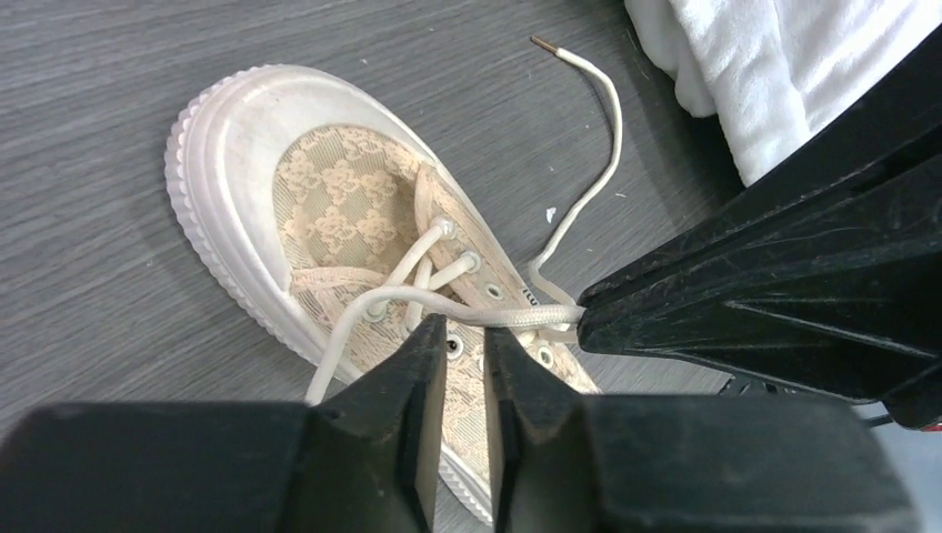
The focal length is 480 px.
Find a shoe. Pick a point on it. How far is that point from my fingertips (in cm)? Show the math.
Where the fingertips would meet: pixel (462, 327), depth ≈ 14.9 cm
Shoe: pixel (324, 210), depth ≈ 16.9 cm
Forward = object depth − fingertip depth = 16.9 − 14.9 = 2.0 cm
Right of the fingertips ≈ -4.9 cm
Down from the fingertips ≈ -3.9 cm
Total distance = √(forward² + right² + down²) = √(2.0² + (-4.9)² + (-3.9)²) = 6.6 cm
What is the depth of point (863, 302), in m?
0.115
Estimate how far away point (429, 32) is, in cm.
24.6
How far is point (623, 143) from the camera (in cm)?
32.4
